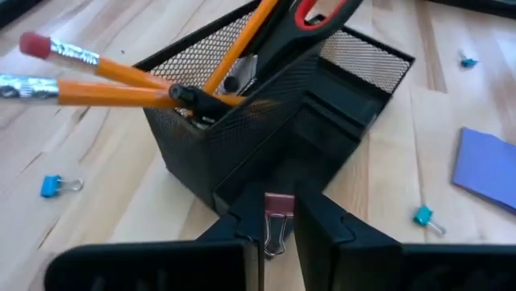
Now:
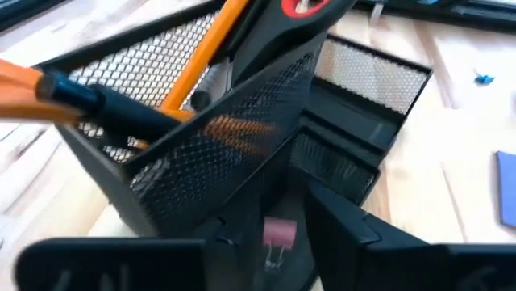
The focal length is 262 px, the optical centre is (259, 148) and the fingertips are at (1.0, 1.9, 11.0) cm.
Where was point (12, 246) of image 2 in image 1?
[89, 187]
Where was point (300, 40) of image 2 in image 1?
[306, 46]
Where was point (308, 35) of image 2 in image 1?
[312, 42]
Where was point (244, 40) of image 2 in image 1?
[266, 41]
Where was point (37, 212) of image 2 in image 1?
[103, 163]
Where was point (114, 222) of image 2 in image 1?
[160, 171]
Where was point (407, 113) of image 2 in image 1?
[392, 93]
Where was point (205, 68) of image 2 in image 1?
[236, 60]
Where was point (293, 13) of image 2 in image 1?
[302, 26]
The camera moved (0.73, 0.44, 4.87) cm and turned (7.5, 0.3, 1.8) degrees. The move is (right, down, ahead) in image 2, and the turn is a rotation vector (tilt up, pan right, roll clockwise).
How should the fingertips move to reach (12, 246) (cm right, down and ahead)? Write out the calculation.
Match in image 1: (89, 187)
Lens distortion: small
With the camera's turn undone = (89, 187) rotated by (-7.5, -0.3, -1.8) degrees = (84, 229)
Disparity in x = 84 - 12 = 72 px
Pixels from centre = 84 - 259 = -175 px
Depth = (focal length * move right - pixels from centre * move ahead) / disparity = (262 * 0.73 - (-175) * 4.87) / 72 = (191.26 - (-852.25)) / 72 = 1043.51 / 72 = 14.5 cm
Right of the camera: about -13.8 cm
Down from the camera: about 5.5 cm
From the fingertips = (right, down, depth) - fingertips = (-13.8, 5.5, 14.5) - (1.0, 1.9, 11.0) = (-14.8, 3.6, 3.5) cm
Would closing now pinch that exact spot? no
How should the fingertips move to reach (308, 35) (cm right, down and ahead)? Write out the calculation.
Match in image 1: (312, 42)
Lens distortion: small
With the camera's turn undone = (312, 42) rotated by (-7.5, -0.3, -1.8) degrees = (306, 79)
Disparity in y = 79 - 35 = 44 px
Pixels from centre = 79 - 148 = -69 px
Depth = (focal length * move down - pixels from centre * move ahead) / disparity = (262 * 0.44 - (-69) * 4.87) / 44 = (115.28 - (-336.03)) / 44 = 451.31 / 44 = 10.3 cm
Right of the camera = (x - centre x) * depth / focal length = (308 - 259) * 10.3 / 262 = 1.9 cm
Down from the camera = (y - centre y) * depth / focal length = (35 - 148) * 10.3 / 262 = -4.4 cm
From the fingertips = (right, down, depth) - fingertips = (1.9, -4.4, 10.3) - (1.0, 1.9, 11.0) = (0.9, -6.3, -0.7) cm
Would closing now pinch that exact spot? no
